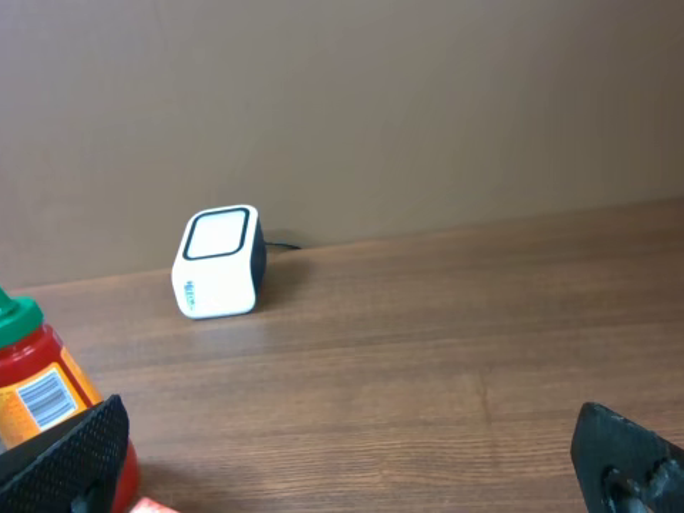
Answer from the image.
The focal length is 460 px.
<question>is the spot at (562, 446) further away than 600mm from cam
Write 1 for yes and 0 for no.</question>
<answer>0</answer>
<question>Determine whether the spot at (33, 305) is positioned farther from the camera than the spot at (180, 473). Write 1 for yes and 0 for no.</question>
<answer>0</answer>
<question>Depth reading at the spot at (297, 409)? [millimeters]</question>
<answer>~367mm</answer>
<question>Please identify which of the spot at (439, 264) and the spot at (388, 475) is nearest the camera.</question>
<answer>the spot at (388, 475)</answer>
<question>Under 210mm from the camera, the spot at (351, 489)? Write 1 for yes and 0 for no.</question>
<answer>0</answer>
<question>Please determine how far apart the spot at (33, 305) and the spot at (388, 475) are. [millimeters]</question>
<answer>~236mm</answer>
